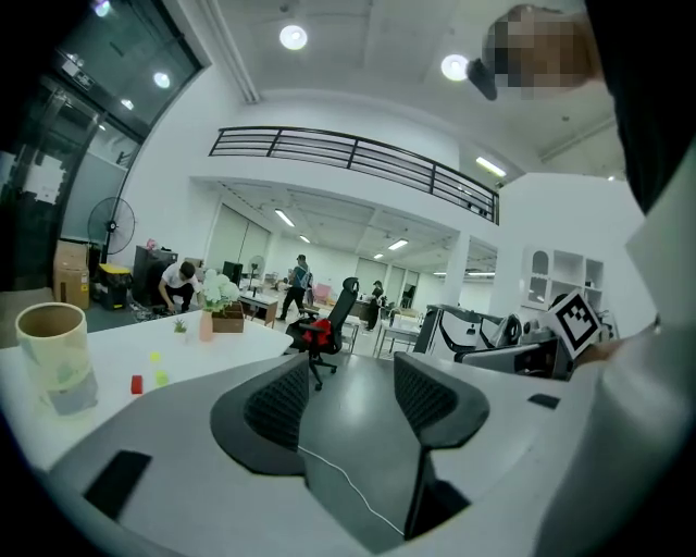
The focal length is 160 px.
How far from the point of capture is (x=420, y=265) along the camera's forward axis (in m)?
5.346

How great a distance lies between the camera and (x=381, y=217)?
3355mm

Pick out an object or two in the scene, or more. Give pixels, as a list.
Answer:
- red block [136,384]
- container [53,354]

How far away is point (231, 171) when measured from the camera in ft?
7.293

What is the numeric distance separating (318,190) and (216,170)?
2086 millimetres

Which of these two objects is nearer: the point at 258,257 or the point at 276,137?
the point at 276,137

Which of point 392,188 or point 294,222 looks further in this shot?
point 294,222

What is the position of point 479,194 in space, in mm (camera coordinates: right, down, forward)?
(2689, -1748, 2762)

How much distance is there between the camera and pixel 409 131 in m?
2.694

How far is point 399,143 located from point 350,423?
4.294 meters

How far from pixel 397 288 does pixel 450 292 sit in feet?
10.378

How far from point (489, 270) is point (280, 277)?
7.137 m

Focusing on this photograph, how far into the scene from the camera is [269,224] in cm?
559.0

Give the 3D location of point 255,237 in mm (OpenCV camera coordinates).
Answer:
(-3754, -1485, 5688)

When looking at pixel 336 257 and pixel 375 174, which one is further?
pixel 336 257

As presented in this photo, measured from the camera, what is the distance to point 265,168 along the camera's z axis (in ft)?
7.408

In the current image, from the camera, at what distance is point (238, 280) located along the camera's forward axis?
4457mm

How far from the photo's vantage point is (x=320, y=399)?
1.259 meters
